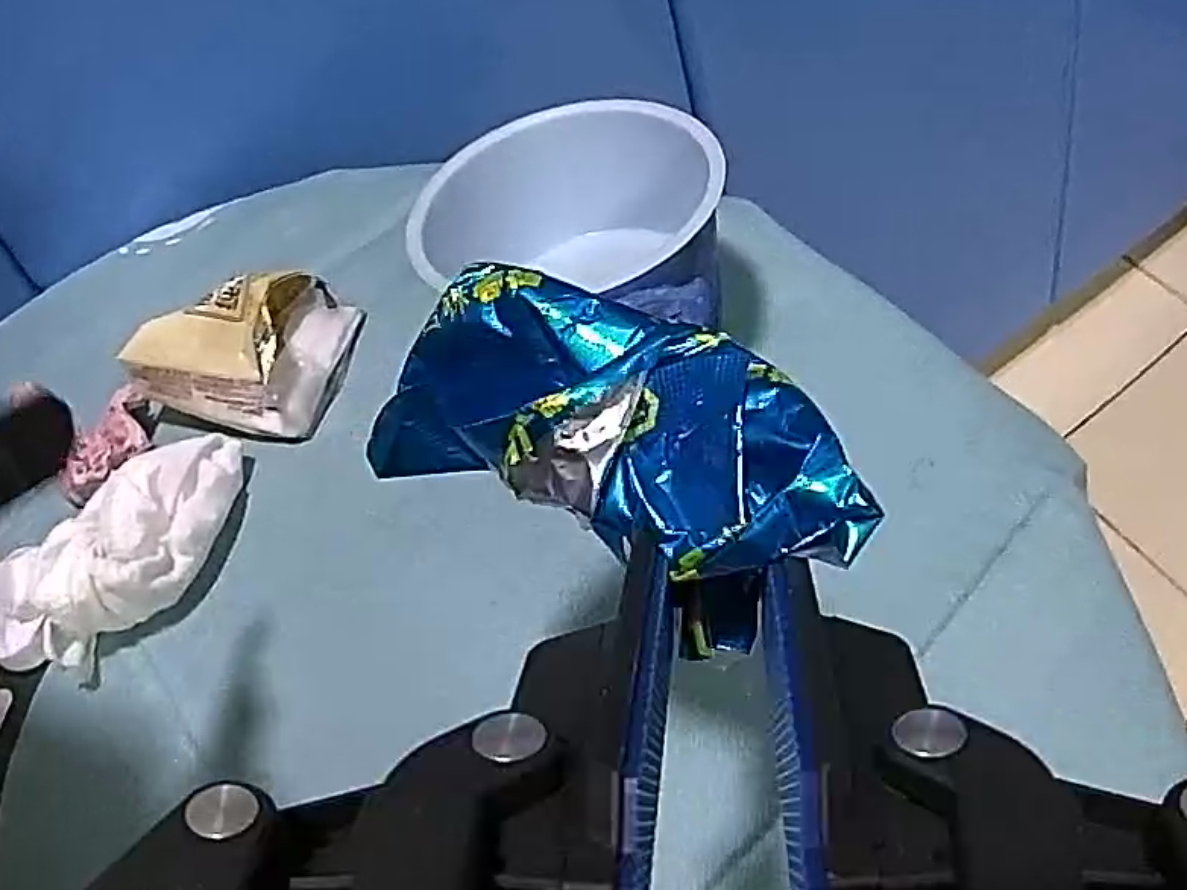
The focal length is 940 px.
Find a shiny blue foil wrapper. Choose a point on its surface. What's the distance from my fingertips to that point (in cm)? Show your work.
Where the fingertips would meet: pixel (721, 579), depth ≈ 12.9 cm
Shiny blue foil wrapper: pixel (601, 410), depth ≈ 12.6 cm
Forward = object depth − fingertip depth = 12.6 − 12.9 = -0.3 cm
Right of the fingertips ≈ -1.6 cm
Down from the fingertips ≈ -2.4 cm
Total distance = √(forward² + right² + down²) = √((-0.3)² + (-1.6)² + (-2.4)²) = 2.9 cm
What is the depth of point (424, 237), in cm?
24.1
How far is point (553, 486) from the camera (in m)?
0.127
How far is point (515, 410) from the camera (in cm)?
13.2
